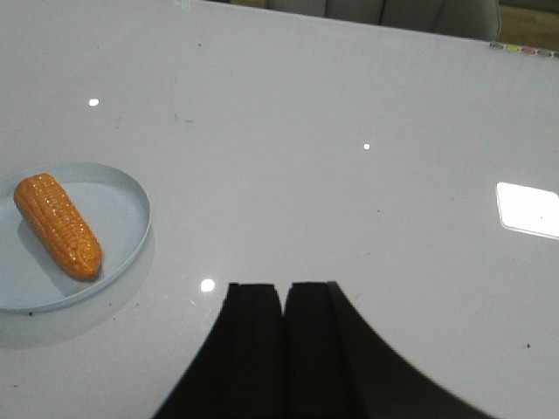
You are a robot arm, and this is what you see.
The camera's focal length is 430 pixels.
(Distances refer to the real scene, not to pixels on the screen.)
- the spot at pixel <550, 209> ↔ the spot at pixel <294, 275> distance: 31.6 centimeters
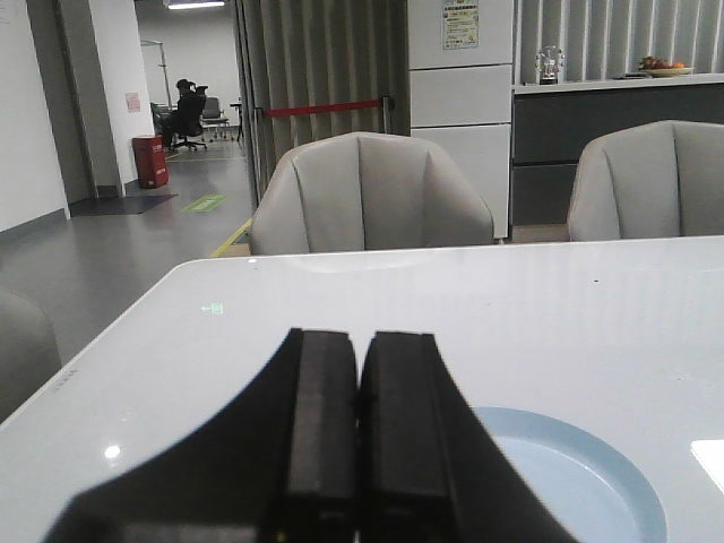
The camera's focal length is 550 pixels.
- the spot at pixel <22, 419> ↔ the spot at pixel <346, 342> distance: 51.3 centimeters
